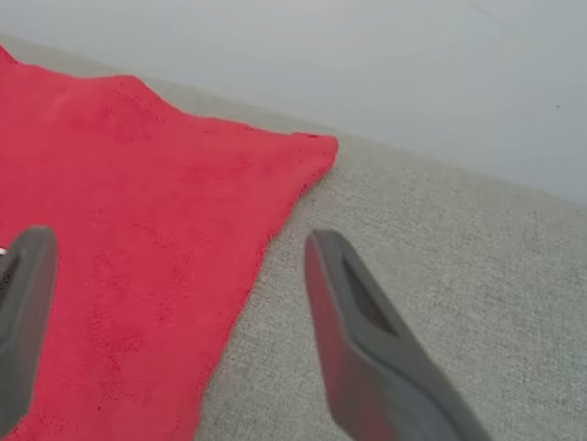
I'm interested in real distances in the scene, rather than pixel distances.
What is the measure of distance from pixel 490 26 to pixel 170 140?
27.1cm

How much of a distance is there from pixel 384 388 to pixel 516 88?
0.47m

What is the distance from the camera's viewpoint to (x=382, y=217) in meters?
0.32

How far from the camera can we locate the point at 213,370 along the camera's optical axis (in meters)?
0.25

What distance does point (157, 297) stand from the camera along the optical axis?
0.26 metres

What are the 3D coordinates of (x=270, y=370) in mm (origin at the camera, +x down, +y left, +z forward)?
(56, 9, 251)

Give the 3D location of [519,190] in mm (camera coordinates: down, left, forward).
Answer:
(-17, -117, 364)

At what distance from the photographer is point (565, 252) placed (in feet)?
1.09

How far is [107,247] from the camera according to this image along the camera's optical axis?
0.28m

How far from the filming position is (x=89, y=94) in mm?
356

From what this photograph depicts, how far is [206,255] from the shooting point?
0.28 metres

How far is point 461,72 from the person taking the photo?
1.685 ft

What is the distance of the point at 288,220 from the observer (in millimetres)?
312

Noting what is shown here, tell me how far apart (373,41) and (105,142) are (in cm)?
26.6

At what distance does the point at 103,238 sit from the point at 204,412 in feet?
0.30

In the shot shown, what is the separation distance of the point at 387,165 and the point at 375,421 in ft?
0.93

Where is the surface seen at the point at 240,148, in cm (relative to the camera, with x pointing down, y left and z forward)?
(-3.8, 2.8, 34.4)

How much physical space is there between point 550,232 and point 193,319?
18.5cm
